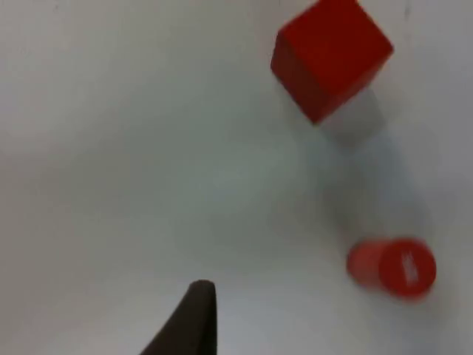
Would the red block @ x=330, y=51 sit on the right once the photo is rotated through 180 degrees?
No
Say the red cylinder @ x=397, y=265 is blown rightward. Does it drift toward the edge or the middle of the image?
The edge
Which side of the photo is the red block @ x=330, y=51 not on, left or right?
Left
